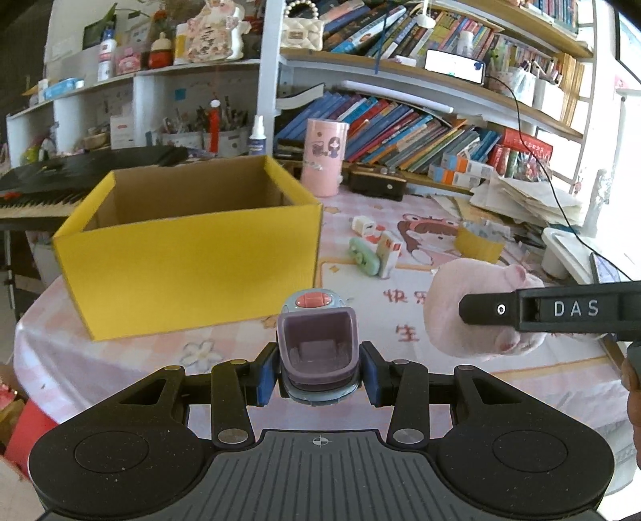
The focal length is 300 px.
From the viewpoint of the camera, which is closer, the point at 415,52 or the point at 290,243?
the point at 290,243

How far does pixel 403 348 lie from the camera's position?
280 mm

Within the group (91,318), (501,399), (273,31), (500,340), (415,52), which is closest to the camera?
(501,399)

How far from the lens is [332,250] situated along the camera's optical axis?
427 millimetres

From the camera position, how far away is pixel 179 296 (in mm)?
242

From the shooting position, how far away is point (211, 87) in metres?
0.807

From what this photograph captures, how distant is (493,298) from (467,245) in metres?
0.357

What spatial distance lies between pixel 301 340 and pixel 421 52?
79.5cm

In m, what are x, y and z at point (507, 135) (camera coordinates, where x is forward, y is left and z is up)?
(0.702, -0.557, 0.423)

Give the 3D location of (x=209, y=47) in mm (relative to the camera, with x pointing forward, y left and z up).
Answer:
(508, 262, 531)

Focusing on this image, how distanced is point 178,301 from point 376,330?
0.634 ft

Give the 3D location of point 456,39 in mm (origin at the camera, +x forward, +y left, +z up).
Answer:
(539, -352, 619)

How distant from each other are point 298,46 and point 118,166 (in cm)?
52.5

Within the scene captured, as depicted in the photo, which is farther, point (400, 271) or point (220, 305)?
point (400, 271)

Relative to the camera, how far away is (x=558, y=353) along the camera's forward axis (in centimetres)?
28.2

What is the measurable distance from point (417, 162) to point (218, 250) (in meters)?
0.684

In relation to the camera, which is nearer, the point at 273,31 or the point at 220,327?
the point at 220,327

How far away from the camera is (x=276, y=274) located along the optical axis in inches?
10.64

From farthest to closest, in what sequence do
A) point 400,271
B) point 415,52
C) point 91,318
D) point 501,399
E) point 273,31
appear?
1. point 415,52
2. point 273,31
3. point 400,271
4. point 91,318
5. point 501,399

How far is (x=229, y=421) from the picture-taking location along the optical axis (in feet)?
0.214

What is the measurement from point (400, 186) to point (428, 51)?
38.2 centimetres

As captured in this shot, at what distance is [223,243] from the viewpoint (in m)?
0.232

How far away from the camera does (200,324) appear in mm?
268
